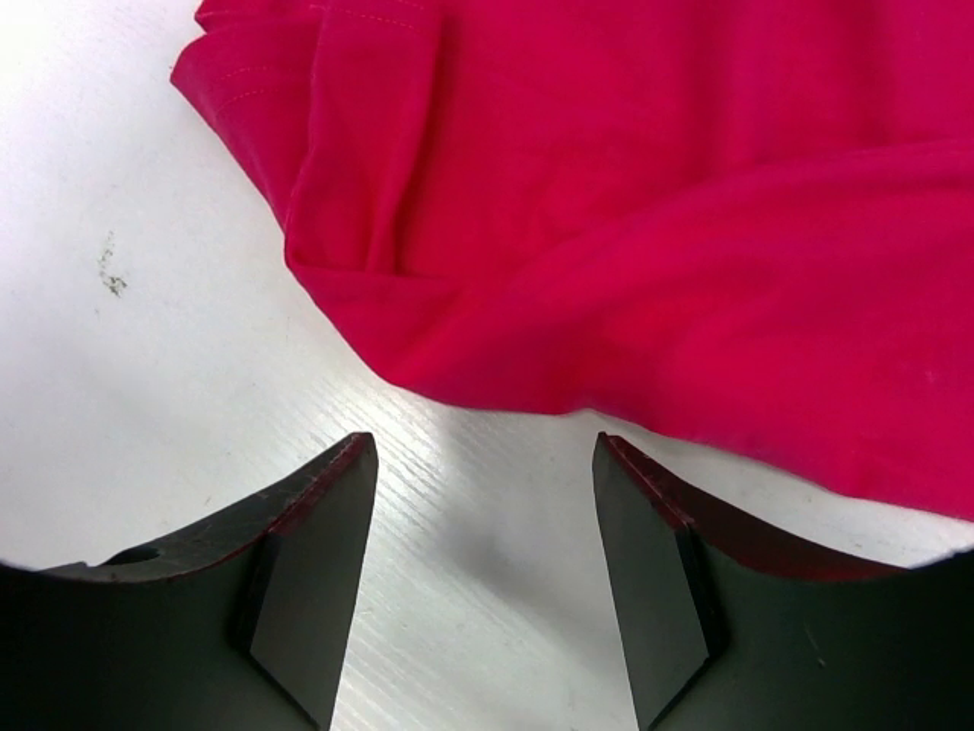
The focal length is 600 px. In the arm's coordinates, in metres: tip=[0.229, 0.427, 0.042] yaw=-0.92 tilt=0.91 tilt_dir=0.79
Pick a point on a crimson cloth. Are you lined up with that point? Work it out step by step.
Crimson cloth: pixel (685, 220)
Spot straight below the gripper: (503, 436)
Error right in the picture: about 0.052 m
Error up in the picture: about 0.058 m
Picture right, in the arm's axes = (cos(yaw), sin(yaw)) = (cos(-0.92), sin(-0.92)) = (0.606, -0.796)
Picture up, in the arm's axes = (-sin(yaw), cos(yaw)) = (0.796, 0.606)
Move = error right * picture right + error up * picture up = 0.052 * (0.606, -0.796) + 0.058 * (0.796, 0.606) = (0.078, -0.006) m
New position = tip + move = (0.229, 0.427) + (0.078, -0.006) = (0.307, 0.421) m
Distance to move = sqrt(0.078^2 + (-0.006)^2) = 0.078 m
Lined up (within 0.02 m)? 0.078 >= 0.02, so no
